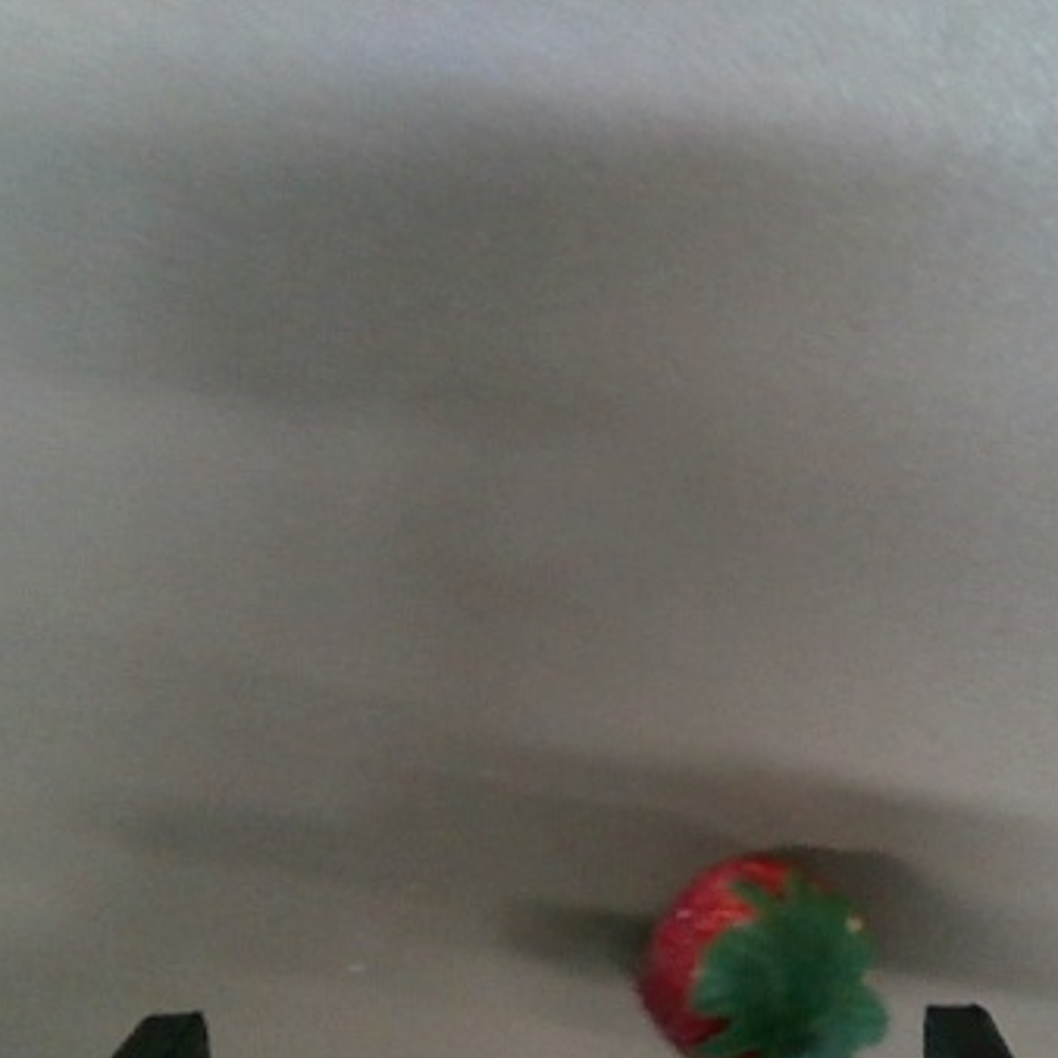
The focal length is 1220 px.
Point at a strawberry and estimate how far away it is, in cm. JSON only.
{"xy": [755, 990], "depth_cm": 15.7}
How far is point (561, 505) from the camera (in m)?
0.16
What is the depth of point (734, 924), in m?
0.16
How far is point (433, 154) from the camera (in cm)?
14.2
